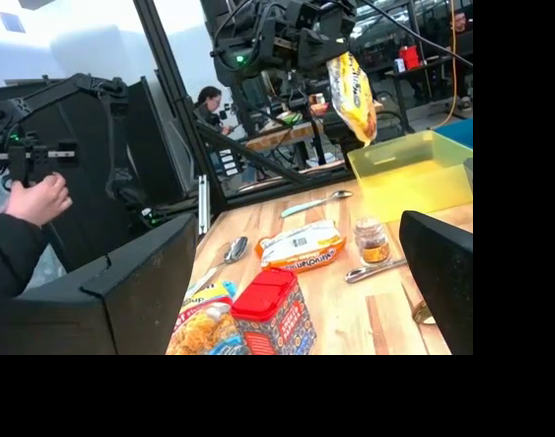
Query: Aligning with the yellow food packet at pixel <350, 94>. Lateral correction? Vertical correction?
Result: It needs 10.1 cm right and 0.1 cm up.
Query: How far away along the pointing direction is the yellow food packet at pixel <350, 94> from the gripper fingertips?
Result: 40.9 cm from the fingertips.
